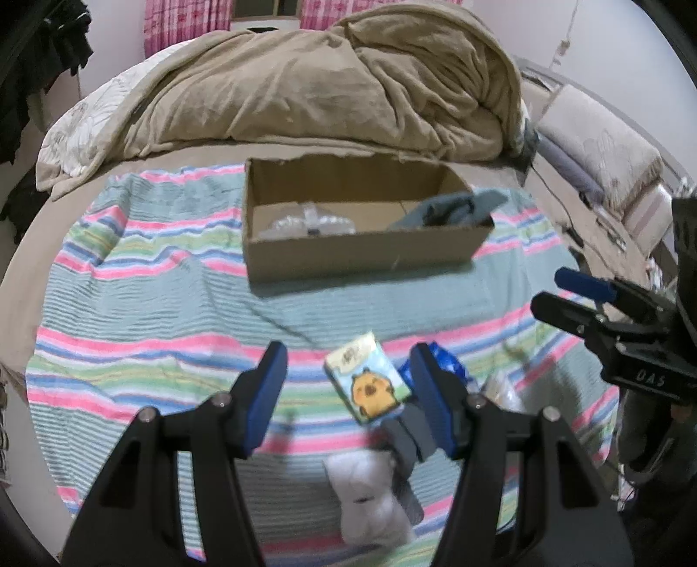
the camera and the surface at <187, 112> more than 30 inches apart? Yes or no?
No
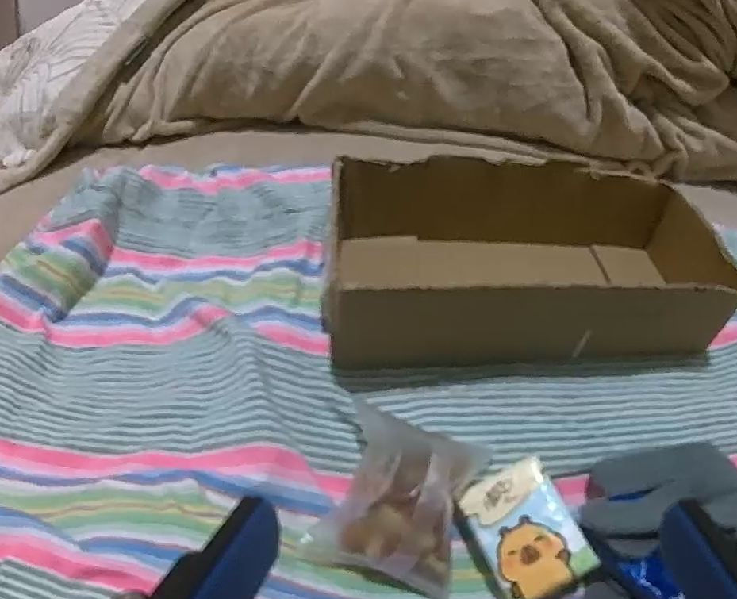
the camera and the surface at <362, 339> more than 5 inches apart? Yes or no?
Yes
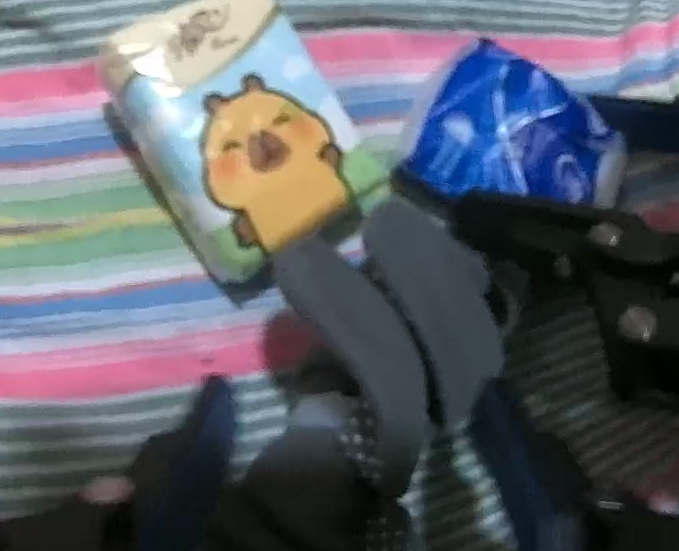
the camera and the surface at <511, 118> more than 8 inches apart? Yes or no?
No
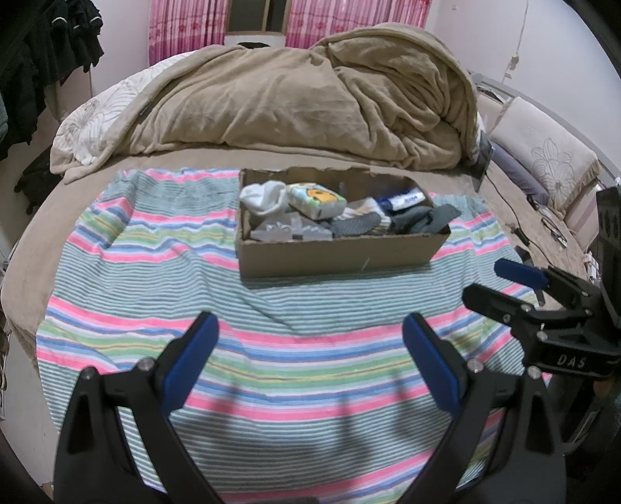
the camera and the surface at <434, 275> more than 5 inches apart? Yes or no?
Yes
